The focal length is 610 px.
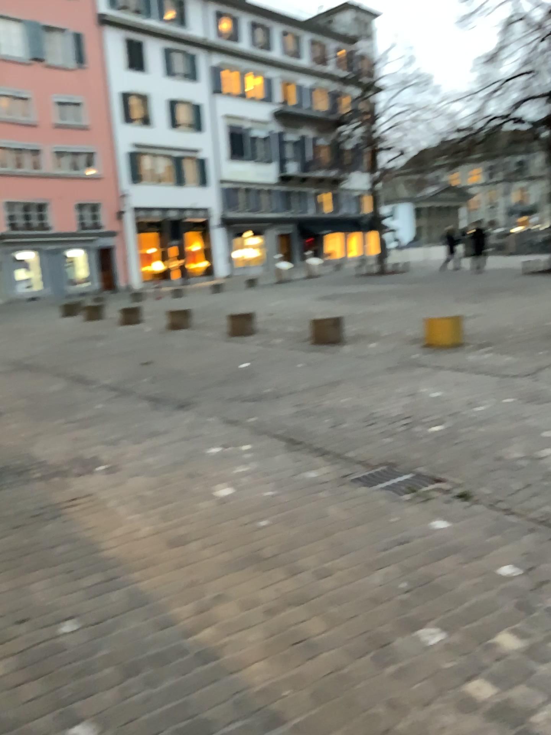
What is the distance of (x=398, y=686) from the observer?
6.49 feet

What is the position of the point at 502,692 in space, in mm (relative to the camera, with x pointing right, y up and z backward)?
(717, -1046, -1931)

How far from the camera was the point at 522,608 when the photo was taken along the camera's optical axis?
237 centimetres

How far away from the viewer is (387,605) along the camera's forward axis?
2.45 m

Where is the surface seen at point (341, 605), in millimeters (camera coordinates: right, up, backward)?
(271, -991, -2471)

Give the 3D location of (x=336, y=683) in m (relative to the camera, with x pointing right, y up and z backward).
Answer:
(0.20, -1.06, -2.01)

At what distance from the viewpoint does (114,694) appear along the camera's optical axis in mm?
2004

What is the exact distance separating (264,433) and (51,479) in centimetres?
165

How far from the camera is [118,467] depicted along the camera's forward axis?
430 centimetres

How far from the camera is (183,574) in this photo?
2811mm

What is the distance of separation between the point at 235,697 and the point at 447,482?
7.21 ft

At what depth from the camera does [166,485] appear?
3.95 meters

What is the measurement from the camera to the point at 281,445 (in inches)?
186

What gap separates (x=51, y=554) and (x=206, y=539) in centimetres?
77

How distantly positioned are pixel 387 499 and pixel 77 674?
199 centimetres

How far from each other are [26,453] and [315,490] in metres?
2.32

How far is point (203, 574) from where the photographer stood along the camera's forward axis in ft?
9.18
